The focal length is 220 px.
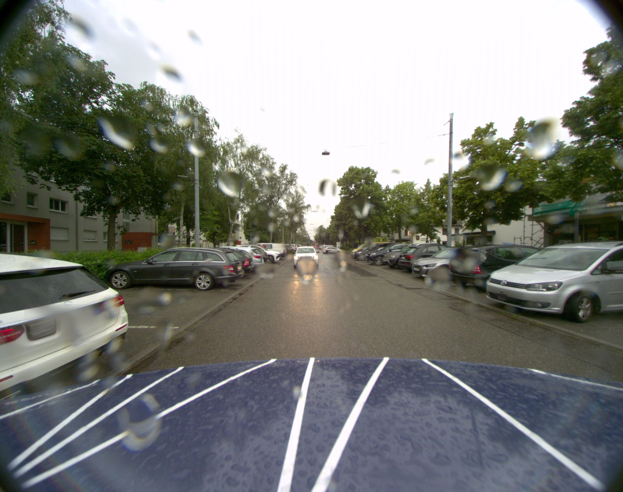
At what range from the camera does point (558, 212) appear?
58.7 ft

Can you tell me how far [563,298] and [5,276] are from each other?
28.1 feet

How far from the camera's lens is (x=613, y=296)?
14.4 feet

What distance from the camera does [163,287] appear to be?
7343 millimetres

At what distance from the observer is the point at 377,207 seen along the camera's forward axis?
31.5 meters

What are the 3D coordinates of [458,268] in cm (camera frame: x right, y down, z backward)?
(524, 72, -785)

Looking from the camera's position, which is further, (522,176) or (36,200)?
(36,200)

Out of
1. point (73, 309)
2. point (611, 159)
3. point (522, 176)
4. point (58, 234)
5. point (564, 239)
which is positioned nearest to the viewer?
point (73, 309)

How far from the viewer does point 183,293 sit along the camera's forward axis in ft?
24.9

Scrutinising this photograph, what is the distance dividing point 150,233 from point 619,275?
39.9 m

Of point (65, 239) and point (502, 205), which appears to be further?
point (65, 239)

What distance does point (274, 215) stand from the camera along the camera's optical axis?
1391 inches

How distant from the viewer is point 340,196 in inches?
1385

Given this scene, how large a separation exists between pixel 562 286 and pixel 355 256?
1876 cm

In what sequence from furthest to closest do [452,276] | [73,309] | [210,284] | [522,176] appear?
[522,176]
[452,276]
[210,284]
[73,309]

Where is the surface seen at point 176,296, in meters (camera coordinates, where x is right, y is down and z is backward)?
(-4.49, 1.59, -7.23)

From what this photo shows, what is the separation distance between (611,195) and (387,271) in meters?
11.4

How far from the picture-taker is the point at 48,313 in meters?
2.21

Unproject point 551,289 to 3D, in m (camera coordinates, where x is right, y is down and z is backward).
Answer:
(4.90, 0.85, -4.50)

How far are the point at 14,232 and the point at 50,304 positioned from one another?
20.6 meters

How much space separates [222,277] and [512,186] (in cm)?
1895

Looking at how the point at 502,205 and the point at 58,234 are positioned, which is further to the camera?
the point at 58,234

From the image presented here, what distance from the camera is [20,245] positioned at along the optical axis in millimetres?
15081
